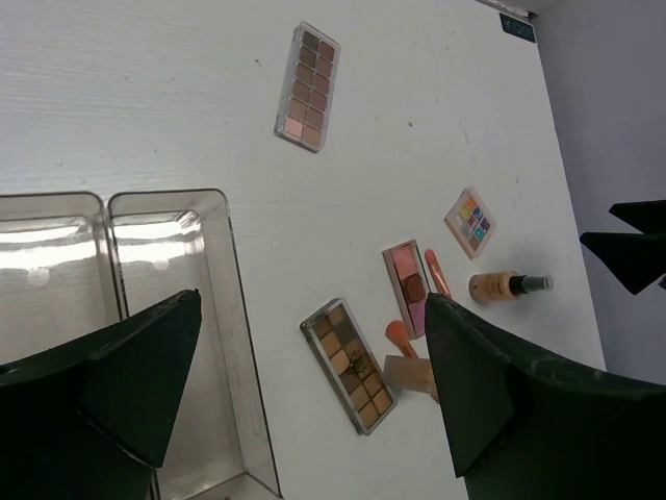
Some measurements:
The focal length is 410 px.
Compared with the pink palette at pixel [406, 288], is the tan-gold palette at pixel [350, 364] down or up in the picture?
A) down
B) up
Answer:
A) down
Pretend the robot grabs the pink palette at pixel [406, 288] and brings it to the brown palette at pixel [304, 86]. Does the gripper carry it left or right in the frame?
A) left
B) right
Answer:
A) left
Relative to the tan-gold palette at pixel [350, 364], where is the brown palette at pixel [304, 86] along the camera's left/right, up/down and forward/back axes?
A) 4.6 cm to the right / 28.0 cm down / 1.8 cm forward
B) 4.6 cm to the right / 28.0 cm up / 1.8 cm forward
C) 4.6 cm to the left / 28.0 cm up / 1.8 cm forward
D) 4.6 cm to the left / 28.0 cm down / 1.8 cm forward
Answer:
C) 4.6 cm to the left / 28.0 cm up / 1.8 cm forward
Quick check: if the gripper pushes 9 cm straight ahead, do the fingertips stop short of the pink palette at pixel [406, 288]?
A) Yes
B) No
Answer:
A) Yes
